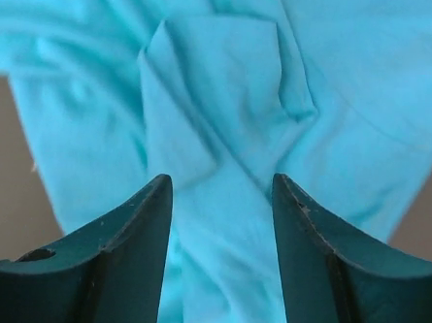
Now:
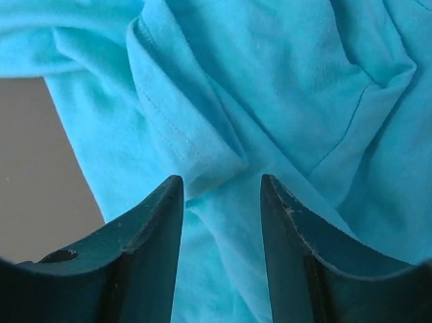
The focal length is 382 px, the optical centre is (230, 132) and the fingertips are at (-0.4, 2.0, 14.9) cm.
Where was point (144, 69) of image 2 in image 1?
[153, 91]
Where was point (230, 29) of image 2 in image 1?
[211, 71]
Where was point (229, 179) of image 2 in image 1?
[203, 178]
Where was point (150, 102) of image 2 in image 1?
[155, 117]
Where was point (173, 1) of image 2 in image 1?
[174, 43]
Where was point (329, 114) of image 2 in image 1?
[265, 137]
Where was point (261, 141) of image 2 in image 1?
[223, 151]
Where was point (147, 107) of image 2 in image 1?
[151, 120]
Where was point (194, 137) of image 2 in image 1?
[184, 145]
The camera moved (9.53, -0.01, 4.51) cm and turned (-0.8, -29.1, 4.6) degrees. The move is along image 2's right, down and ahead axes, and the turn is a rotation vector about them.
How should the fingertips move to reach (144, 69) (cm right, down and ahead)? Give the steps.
Match in image 1: (153, 91)
Lens distortion: small
Without the rotation = (153, 91) rotated by (0.8, 29.1, -4.6) degrees = (348, 83)
Parallax in x = 348 - 144 = 204 px
Pixels from centre = 348 - 230 = 118 px
Depth = (focal length * move right - pixels from centre * move ahead) / parallax = (382 * 9.53 - 118 * 4.51) / 204 = (3640.46 - 532.18) / 204 = 3108.28 / 204 = 15.2 cm
Right of the camera = (x - centre x) * depth / focal length = (144 - 230) * 15.2 / 382 = -3.4 cm
Down from the camera = (y - centre y) * depth / focal length = (69 - 132) * 15.2 / 382 = -2.5 cm
Offset = (right, down, depth) - fingertips = (-3.4, -2.5, 15.2) - (-0.4, 2.0, 14.9) = (-3.0, -4.5, 0.3) cm
If I closed now, would that point be between the fingertips? no
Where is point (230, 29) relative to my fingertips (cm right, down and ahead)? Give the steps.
Match in image 1: (211, 71)
Lens distortion: small
Without the rotation = (211, 71) rotated by (0.8, 29.1, -4.6) degrees = (412, 52)
Parallax in x = 412 - 230 = 182 px
Pixels from centre = 412 - 230 = 182 px
Depth = (focal length * move right - pixels from centre * move ahead) / parallax = (382 * 9.53 - 182 * 4.51) / 182 = (3640.46 - 820.82) / 182 = 2819.64 / 182 = 15.5 cm
Right of the camera = (x - centre x) * depth / focal length = (230 - 230) * 15.5 / 382 = 0.0 cm
Down from the camera = (y - centre y) * depth / focal length = (29 - 132) * 15.5 / 382 = -4.2 cm
Offset = (right, down, depth) - fingertips = (0.0, -4.2, 15.5) - (-0.4, 2.0, 14.9) = (0.4, -6.2, 0.6) cm
If I closed now, would that point be between the fingertips? no
